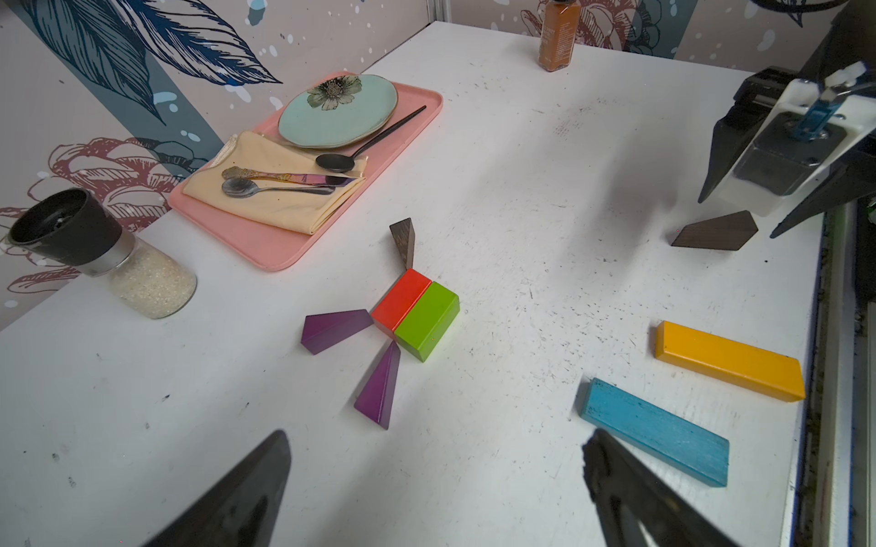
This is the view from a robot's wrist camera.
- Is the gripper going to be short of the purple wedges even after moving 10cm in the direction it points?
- yes
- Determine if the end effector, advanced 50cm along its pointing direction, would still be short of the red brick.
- no
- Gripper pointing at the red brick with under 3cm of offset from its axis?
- no
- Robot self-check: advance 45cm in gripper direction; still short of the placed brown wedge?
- no
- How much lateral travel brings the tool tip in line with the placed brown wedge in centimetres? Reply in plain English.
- The lateral offset of the placed brown wedge from the gripper fingertips is 3.4cm left.
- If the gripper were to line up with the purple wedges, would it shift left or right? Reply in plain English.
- With the gripper as reference, the purple wedges sits to the left.
